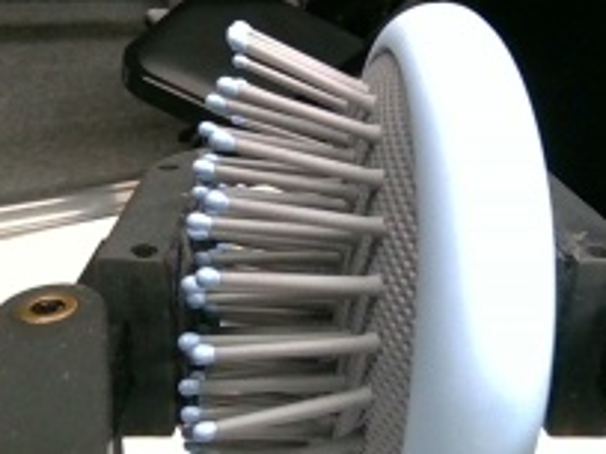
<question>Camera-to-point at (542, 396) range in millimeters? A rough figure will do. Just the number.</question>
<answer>66</answer>
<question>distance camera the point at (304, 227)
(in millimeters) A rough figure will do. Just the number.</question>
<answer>87</answer>
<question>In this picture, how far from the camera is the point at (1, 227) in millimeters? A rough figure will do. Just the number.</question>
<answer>1173</answer>
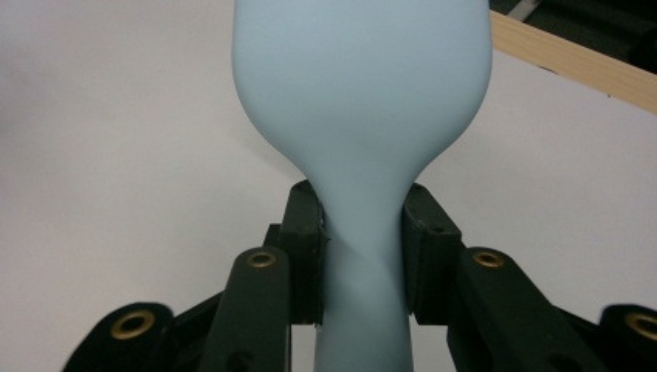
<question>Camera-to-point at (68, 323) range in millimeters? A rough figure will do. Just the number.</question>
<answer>213</answer>
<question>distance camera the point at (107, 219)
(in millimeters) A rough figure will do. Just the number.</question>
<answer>249</answer>
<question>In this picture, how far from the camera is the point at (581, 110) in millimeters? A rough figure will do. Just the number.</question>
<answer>298</answer>
